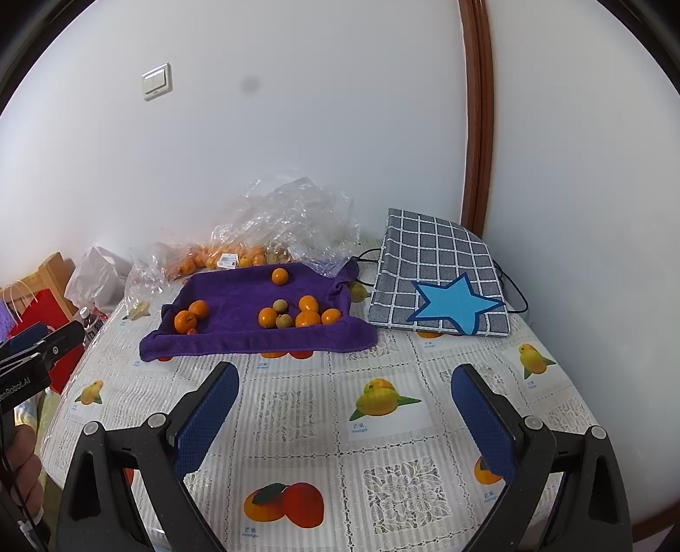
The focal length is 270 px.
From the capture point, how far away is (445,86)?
0.51m

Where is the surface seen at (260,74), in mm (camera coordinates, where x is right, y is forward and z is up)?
(-189, 476, 479)

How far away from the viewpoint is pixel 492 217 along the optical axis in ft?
2.00

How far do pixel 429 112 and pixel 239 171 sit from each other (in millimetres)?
499

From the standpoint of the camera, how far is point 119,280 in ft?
2.03

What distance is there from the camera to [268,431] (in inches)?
10.51

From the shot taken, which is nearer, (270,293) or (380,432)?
(380,432)

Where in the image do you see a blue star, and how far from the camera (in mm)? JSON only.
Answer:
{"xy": [457, 305], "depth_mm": 415}

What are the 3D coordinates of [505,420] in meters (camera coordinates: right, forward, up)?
(0.053, 0.064, -0.046)

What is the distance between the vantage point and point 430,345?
37.1 cm

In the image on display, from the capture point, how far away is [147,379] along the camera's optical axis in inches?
12.84

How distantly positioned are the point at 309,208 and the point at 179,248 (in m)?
0.36

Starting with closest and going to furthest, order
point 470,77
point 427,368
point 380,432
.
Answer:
point 380,432, point 427,368, point 470,77

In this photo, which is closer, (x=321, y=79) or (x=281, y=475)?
(x=281, y=475)

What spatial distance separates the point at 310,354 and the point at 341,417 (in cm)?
11.9

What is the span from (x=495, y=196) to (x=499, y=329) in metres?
0.40

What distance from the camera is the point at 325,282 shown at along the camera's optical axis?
1.697 feet

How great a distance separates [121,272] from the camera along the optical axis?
70.7 centimetres
